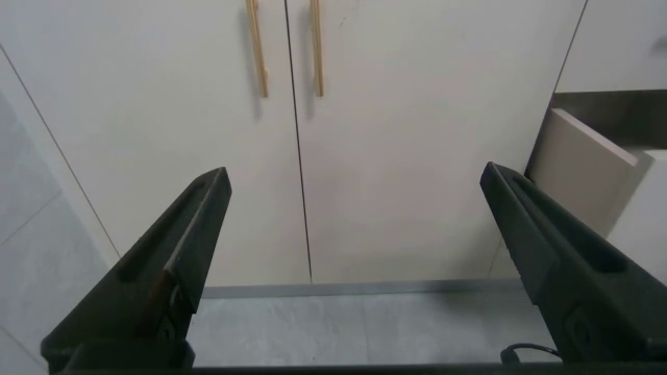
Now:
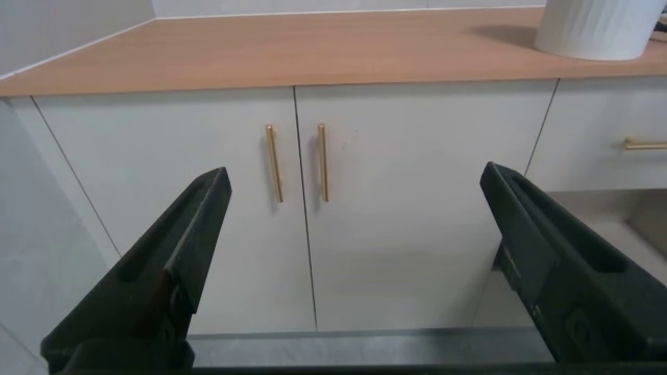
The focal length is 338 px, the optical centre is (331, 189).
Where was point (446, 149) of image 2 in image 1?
[465, 29]
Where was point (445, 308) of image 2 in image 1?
[458, 255]
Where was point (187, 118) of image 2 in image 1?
out of view
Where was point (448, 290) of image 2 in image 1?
[462, 229]
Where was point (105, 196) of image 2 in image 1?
[56, 95]
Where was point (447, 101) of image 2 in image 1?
out of view
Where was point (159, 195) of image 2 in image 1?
[121, 94]
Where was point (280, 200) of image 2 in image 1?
[265, 95]
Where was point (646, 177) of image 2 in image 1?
out of view
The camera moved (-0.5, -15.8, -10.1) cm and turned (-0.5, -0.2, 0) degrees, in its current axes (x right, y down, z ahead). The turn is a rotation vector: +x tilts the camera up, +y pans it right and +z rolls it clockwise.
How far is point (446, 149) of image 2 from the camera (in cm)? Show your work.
Same point in image 1: (465, 29)
Lens distortion: small
Without the rotation = (465, 29) rotated by (0.5, 0.2, 0) degrees = (467, 25)
Shift in y = 25 - 149 = -124 px
Pixels from centre = 25 - 189 = -164 px
Depth = (focal length * move down - pixels from centre * move ahead) / shift = (338 * (-15.8) - (-164) * (-10.1)) / (-124) = (-5340.4 - 1656.4) / (-124) = -6996.8 / (-124) = 56.4 cm
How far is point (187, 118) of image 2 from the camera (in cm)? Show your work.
Same point in image 1: out of view, so can't triangulate
Depth ~ 51.6 cm
